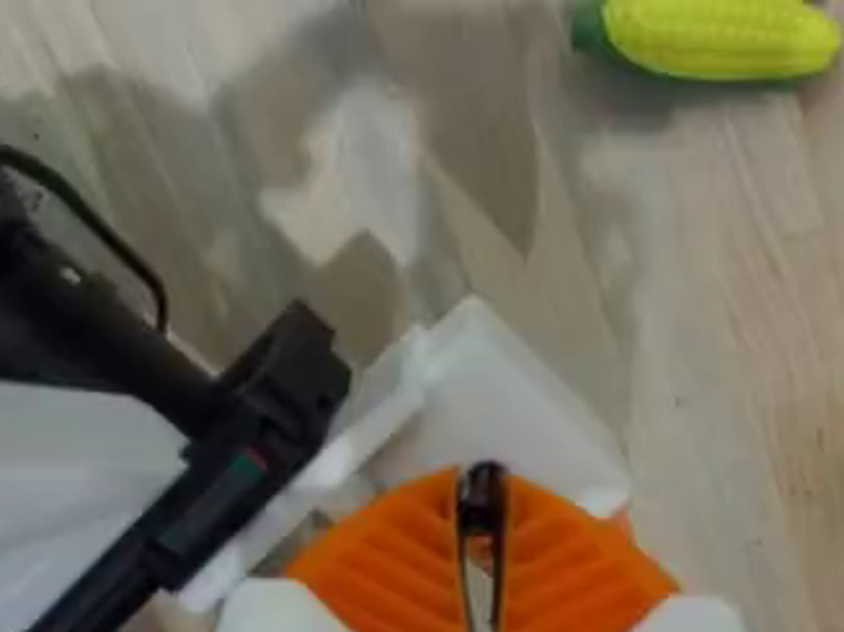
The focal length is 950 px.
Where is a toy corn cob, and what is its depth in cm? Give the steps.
Location: (742, 55)
Endpoints: (574, 41), (840, 41)
Apparent size = 840 − 574 = 266 px
Actual size ≈ 9.1 cm
Distance = focal length × actual size / apparent size = 950 × 9.1 / 266 = 32.5 cm
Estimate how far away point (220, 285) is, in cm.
37.4
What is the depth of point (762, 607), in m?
0.429
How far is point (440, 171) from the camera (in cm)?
35.8
